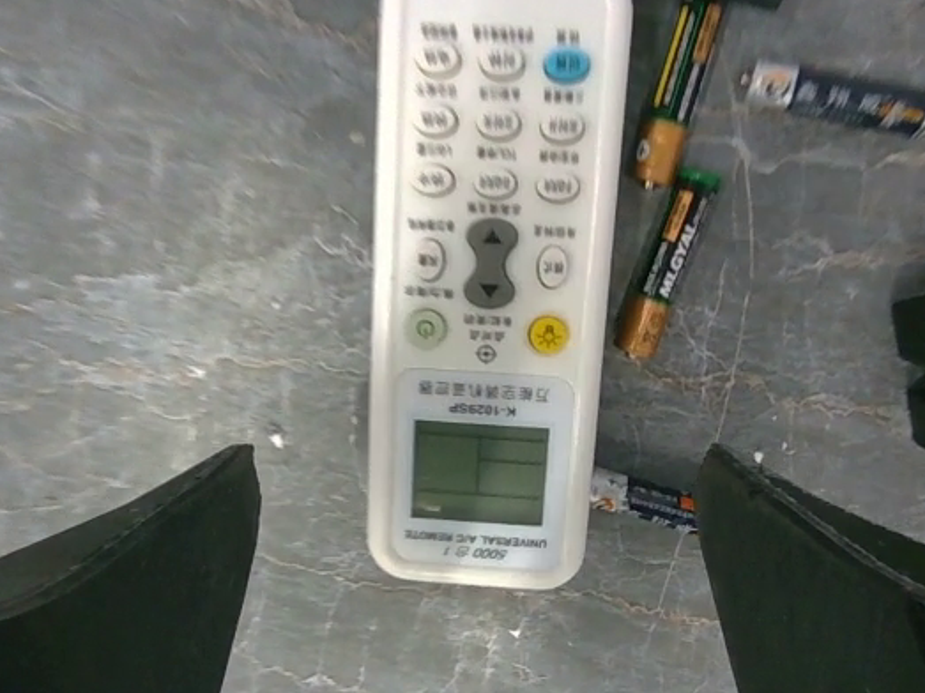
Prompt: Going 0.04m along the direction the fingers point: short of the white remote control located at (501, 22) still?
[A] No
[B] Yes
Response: B

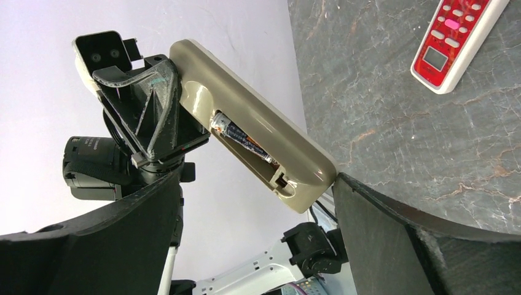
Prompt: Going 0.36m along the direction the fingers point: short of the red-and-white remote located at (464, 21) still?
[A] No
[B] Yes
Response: A

